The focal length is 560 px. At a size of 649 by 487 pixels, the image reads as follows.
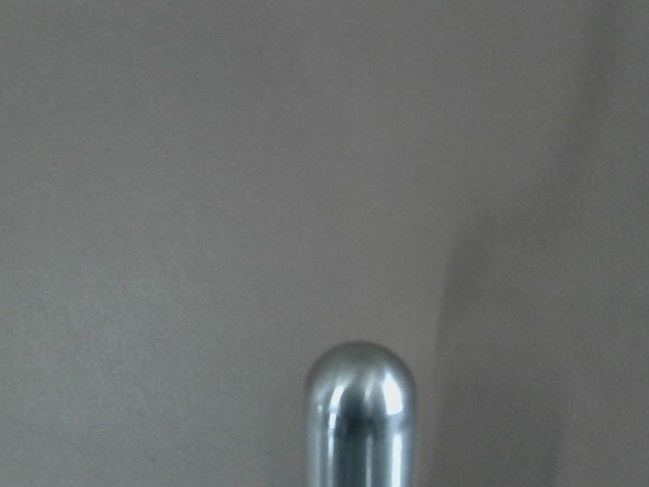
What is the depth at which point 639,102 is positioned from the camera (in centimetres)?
12.4

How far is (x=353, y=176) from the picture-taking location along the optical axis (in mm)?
146

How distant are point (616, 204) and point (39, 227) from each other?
0.166 metres

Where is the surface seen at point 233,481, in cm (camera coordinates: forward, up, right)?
(19.2, -8.2, -3.1)

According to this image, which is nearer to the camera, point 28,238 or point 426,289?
point 426,289

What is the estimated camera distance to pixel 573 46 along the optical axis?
0.405ft

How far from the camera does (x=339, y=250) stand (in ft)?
0.506

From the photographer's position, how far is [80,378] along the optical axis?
198 mm

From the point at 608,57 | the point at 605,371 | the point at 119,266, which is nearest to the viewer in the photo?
the point at 608,57

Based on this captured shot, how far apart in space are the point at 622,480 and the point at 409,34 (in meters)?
0.131

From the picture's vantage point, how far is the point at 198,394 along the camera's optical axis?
18.4 cm

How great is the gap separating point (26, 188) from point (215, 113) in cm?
7.2

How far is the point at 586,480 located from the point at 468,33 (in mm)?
124

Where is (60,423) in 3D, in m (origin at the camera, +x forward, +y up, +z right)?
(0.209, -0.067, -0.099)

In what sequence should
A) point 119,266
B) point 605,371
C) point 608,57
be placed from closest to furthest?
point 608,57, point 605,371, point 119,266

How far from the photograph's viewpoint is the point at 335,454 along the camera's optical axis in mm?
149

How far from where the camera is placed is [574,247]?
0.451 feet

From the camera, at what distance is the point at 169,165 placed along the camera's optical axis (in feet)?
0.524

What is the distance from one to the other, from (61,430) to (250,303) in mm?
103

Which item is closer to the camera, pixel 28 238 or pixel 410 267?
pixel 410 267

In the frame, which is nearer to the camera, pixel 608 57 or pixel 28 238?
pixel 608 57

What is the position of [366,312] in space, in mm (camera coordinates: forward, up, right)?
(158, -19, 12)

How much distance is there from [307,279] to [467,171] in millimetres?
53
